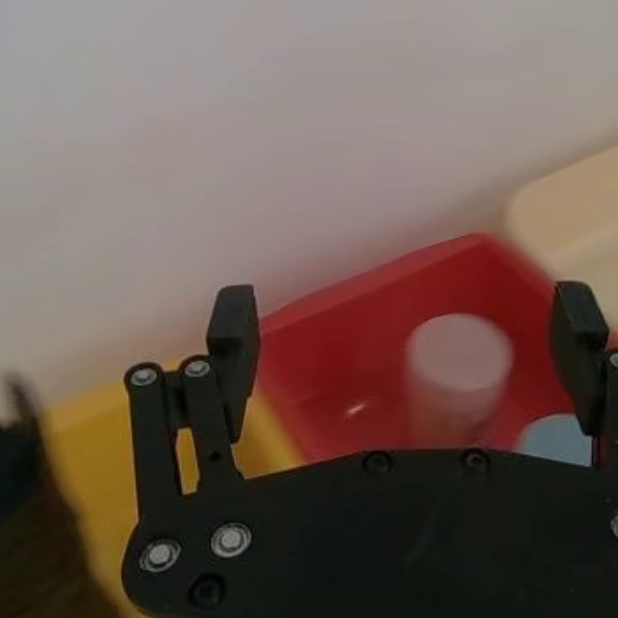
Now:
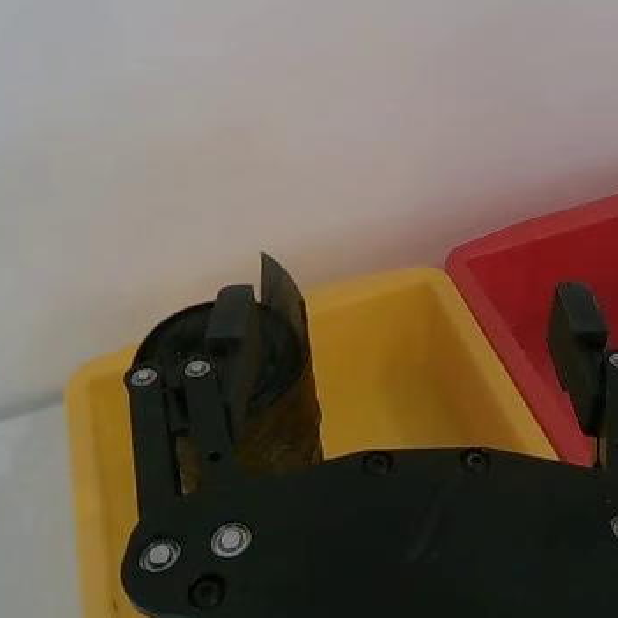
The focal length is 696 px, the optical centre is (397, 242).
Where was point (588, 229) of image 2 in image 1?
[357, 301]
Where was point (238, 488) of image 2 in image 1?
on the gripper
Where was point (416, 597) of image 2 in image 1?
on the gripper
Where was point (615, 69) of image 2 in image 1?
[362, 155]
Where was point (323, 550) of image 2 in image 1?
on the gripper
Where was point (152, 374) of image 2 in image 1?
on the gripper
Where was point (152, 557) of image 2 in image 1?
on the gripper
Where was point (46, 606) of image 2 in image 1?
out of view
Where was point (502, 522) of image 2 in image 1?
on the gripper
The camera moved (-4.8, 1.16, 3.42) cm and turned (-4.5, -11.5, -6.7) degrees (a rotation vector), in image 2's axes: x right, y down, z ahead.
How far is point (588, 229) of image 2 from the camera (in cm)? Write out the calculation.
In image 1: (357, 301)
Lens distortion: small
Corrected for the turn = (357, 301) rotated by (4.5, 11.5, 6.7) degrees = (494, 250)
Disparity in x = 494 - 588 = -94 px
Pixels from centre = 494 - 397 = 97 px
Depth = (focal length * move right - pixels from centre * move ahead) / disparity = (696 * (-4.8) - 97 * 3.42) / (-94) = (-3340.8 - 331.74) / (-94) = -3672.54 / (-94) = 39.1 cm
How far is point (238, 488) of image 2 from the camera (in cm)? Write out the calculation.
In image 1: it moves with the camera, so can't triangulate
Depth by eye: about 11.0 cm
